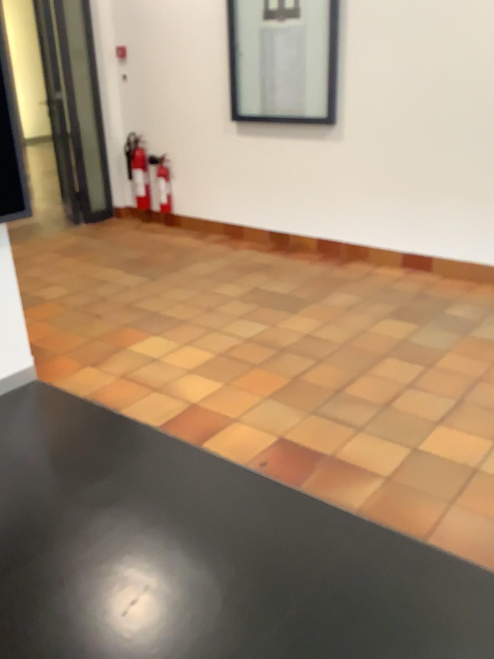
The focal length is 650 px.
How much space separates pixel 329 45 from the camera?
15.6 ft

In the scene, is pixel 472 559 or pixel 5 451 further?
pixel 5 451

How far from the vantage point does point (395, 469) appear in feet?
8.27

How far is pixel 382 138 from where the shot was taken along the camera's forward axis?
4693 millimetres

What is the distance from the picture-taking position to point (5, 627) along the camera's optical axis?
72.9 inches

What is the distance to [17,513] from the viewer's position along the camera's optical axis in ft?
7.61

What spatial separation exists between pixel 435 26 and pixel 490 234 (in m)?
1.39

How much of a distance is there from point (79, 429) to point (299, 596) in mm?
1325

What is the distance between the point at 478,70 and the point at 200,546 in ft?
11.4

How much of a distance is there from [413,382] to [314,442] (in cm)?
73

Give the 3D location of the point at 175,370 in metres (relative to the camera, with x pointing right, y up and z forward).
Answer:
(-0.37, -0.21, 3.35)

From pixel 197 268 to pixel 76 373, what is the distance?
177cm

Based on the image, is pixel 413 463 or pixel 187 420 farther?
pixel 187 420

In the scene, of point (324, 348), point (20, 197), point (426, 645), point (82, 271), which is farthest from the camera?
point (82, 271)

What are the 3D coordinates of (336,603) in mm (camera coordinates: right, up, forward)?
(262, -801, 1900)

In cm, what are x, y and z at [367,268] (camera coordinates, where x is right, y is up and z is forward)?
(89, 45, 485)

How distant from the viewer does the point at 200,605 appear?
6.25ft

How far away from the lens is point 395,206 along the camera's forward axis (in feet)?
15.8

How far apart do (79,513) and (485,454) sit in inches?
62.0

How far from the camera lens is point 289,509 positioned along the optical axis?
7.60 ft

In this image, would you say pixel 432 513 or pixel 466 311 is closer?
pixel 432 513

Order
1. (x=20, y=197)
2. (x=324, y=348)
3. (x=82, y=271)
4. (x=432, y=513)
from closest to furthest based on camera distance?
1. (x=432, y=513)
2. (x=20, y=197)
3. (x=324, y=348)
4. (x=82, y=271)

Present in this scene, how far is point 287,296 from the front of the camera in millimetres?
4338
